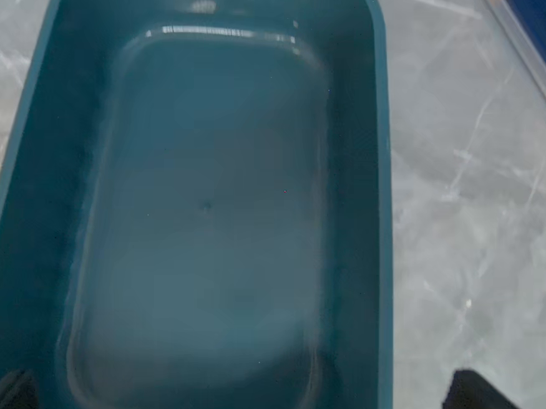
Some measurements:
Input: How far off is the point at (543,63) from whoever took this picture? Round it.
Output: 33 centimeters
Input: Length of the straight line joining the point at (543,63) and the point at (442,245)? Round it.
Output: 19 centimeters
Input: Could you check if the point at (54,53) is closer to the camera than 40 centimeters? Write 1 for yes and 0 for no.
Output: 1
